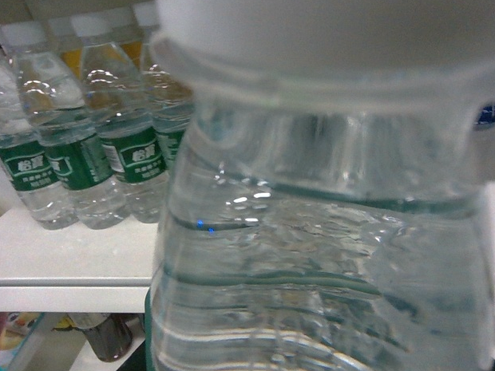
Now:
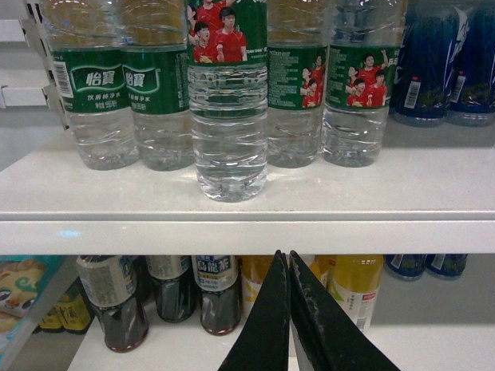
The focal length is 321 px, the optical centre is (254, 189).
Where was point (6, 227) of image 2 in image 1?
out of view
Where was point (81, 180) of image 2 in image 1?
[33, 242]
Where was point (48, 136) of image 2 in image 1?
hidden
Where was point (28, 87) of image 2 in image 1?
hidden
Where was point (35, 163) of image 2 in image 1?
[8, 223]
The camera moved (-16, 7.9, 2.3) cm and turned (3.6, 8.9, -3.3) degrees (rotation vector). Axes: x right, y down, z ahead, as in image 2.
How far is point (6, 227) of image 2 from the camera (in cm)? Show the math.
Same point in image 1: out of view, so can't triangulate
Estimated depth ≈ 26.0 cm
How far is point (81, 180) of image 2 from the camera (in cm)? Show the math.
Same point in image 1: (33, 242)
Lens distortion: small
With the camera's turn undone = (33, 242) rotated by (-3.6, -8.9, 3.3) degrees = (-57, 255)
Parallax in x = -57 - 81 = -138 px
Pixels from centre = -57 - 254 = -311 px
Depth = (focal length · move right - pixels from centre · move ahead) / parallax = (321 · (-16) - (-311) · 2.3) / (-138) = (-5136 - (-715.3)) / (-138) = -4420.7 / (-138) = 32.0 cm
